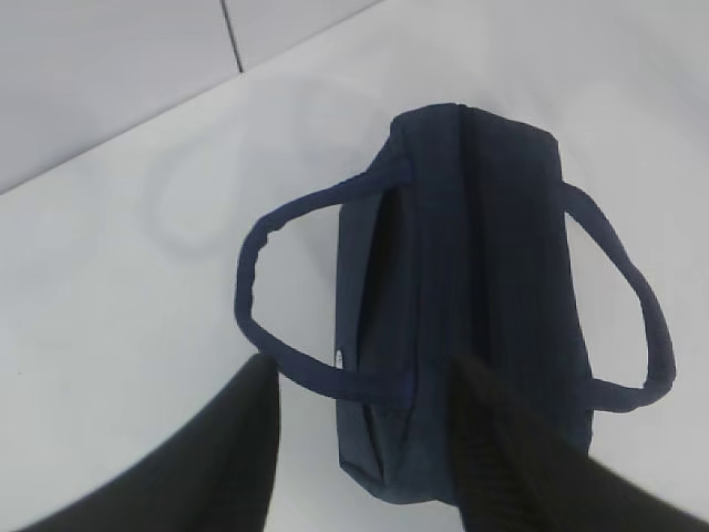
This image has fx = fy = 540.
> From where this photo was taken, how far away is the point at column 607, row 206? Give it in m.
0.484 m
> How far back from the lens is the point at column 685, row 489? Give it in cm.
42.7 cm
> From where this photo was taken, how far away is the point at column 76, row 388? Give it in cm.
42.0 cm
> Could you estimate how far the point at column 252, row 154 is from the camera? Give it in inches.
18.8 in
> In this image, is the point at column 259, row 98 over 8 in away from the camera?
yes
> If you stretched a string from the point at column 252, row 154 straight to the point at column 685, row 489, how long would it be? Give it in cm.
44.2 cm
